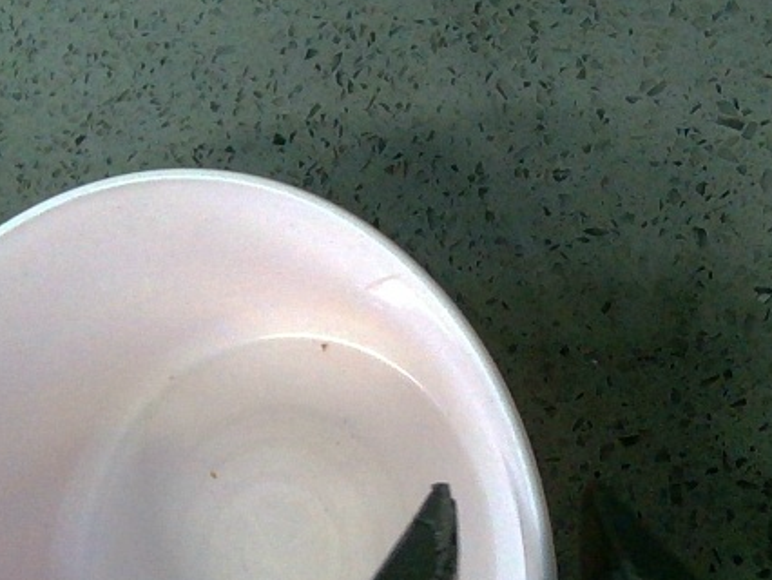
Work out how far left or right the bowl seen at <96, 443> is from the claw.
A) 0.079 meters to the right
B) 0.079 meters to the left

B)

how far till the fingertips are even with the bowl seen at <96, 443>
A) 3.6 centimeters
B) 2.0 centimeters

A)

